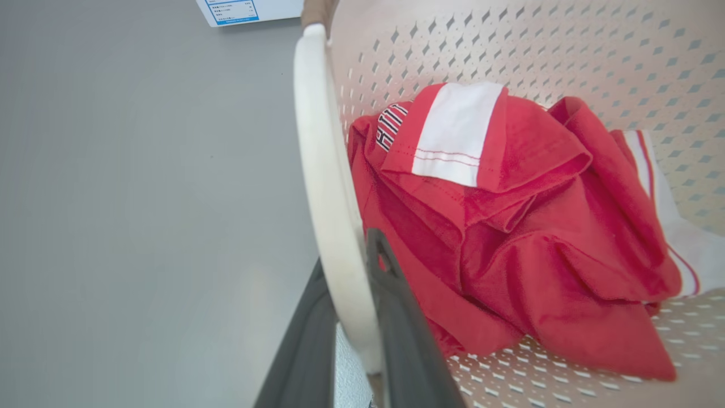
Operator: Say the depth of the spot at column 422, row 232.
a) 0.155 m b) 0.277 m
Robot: a)
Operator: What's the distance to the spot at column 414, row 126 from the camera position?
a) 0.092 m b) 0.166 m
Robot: b)
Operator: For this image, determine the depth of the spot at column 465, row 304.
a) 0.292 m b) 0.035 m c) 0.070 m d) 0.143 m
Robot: d)
